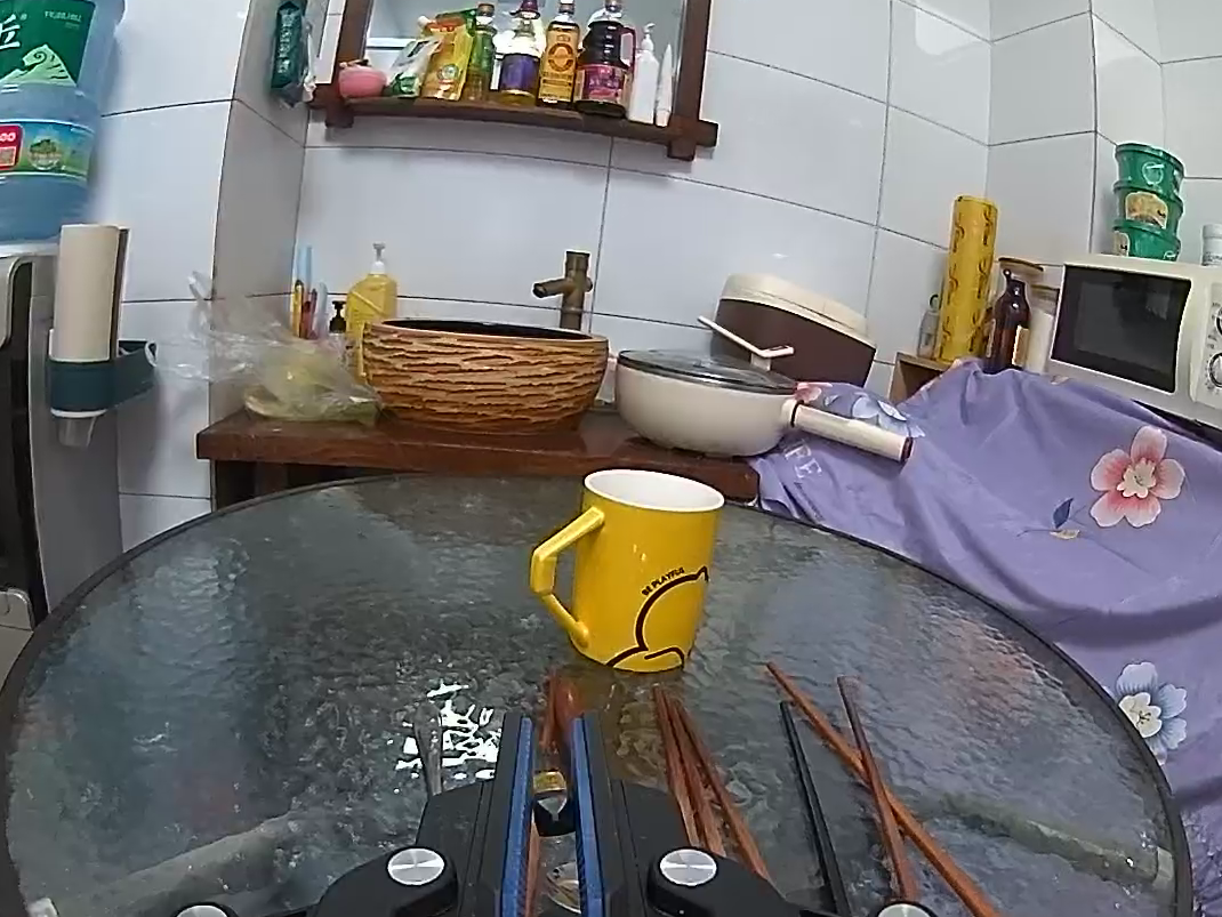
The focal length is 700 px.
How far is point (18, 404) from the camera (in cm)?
63.8
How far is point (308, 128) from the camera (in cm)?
113.3
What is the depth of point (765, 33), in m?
1.130
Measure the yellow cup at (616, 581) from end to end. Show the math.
True span ≈ 12.4 cm
Opposite edges: (600, 662), (640, 470)
Span in pixels = √((640 − 600)² + (662 − 470)²) = 196 px
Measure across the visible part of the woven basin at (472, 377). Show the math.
True span ≈ 35.1 cm
Opposite edges: (364, 370), (600, 383)
Span in pixels = √((600 − 364)² + (383 − 370)²) = 236 px
